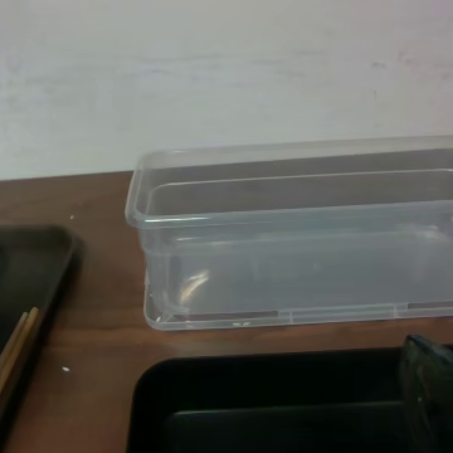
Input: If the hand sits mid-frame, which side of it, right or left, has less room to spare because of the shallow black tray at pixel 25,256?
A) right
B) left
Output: B)
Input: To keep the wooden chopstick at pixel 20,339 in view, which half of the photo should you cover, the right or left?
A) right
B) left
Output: A)
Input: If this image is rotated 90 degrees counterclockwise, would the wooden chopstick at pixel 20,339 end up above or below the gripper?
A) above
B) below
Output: B)
